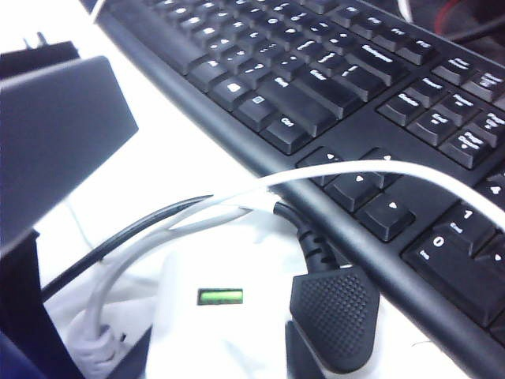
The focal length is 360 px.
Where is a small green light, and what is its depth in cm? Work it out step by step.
Pixel: (211, 296)
Edges: (198, 297), (242, 297)
Size in the image = 242 - 198 = 44 px
Physical size ≈ 1.1 cm
Depth = focal length * physical size / size in the image = 360 * 1.1 / 44 = 9.0 cm
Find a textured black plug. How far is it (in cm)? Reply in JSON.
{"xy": [334, 307], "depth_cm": 14.1}
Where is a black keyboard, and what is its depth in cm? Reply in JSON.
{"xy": [304, 83], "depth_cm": 20.9}
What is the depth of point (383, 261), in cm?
14.9
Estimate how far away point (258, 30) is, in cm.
24.5
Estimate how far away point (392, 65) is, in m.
0.212
